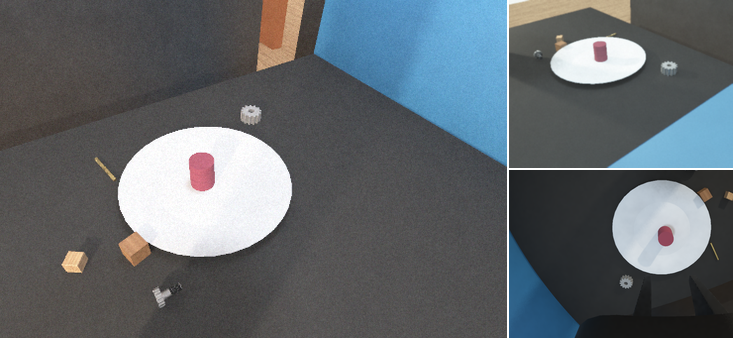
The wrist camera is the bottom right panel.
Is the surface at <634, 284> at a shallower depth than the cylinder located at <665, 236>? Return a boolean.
False
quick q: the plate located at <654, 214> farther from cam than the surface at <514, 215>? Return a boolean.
False
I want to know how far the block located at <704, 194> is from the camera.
0.338 m.
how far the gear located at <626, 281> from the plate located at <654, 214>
0.221 m.
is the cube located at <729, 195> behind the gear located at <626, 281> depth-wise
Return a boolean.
False
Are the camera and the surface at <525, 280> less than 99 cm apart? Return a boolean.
True
